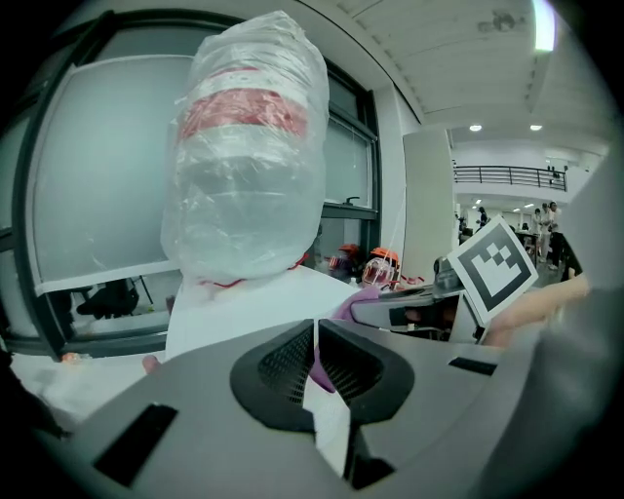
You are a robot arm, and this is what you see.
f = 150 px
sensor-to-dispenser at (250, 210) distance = 0.142 m
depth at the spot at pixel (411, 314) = 0.121 m
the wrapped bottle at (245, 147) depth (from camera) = 0.126 m
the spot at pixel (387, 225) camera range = 1.335 m
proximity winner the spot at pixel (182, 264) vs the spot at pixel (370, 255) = The spot at pixel (182, 264)
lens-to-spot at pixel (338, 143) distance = 1.060 m
